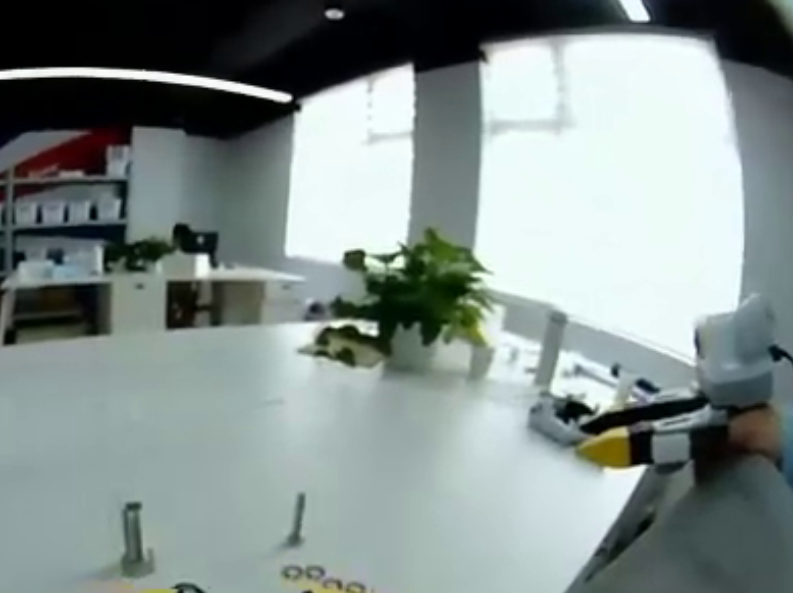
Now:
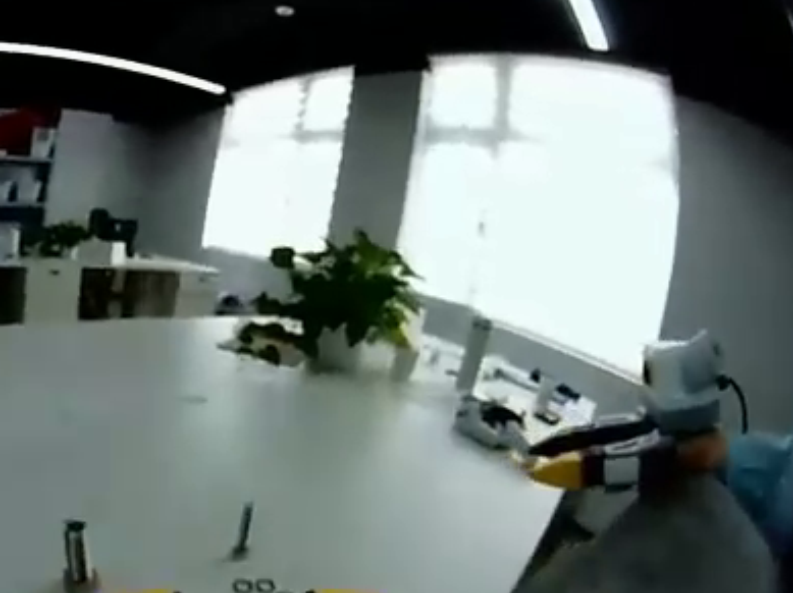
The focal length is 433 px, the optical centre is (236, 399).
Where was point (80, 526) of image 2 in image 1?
[137, 507]
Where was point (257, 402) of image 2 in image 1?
[329, 403]
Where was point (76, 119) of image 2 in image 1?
[149, 136]
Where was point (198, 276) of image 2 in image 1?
[283, 284]
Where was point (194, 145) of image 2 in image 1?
[269, 155]
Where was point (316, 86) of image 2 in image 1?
[380, 86]
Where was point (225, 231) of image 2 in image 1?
[304, 240]
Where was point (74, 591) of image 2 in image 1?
[129, 570]
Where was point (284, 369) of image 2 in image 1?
[360, 371]
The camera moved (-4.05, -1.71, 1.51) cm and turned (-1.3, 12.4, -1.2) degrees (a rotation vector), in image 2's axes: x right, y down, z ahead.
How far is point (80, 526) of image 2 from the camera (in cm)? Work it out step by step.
In image 1: (137, 507)
Lens distortion: too large to triangulate
Estimated depth ≈ 30.6 cm
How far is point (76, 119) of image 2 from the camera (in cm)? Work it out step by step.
In image 1: (149, 136)
Lens distortion: too large to triangulate
Estimated depth ≈ 449.3 cm
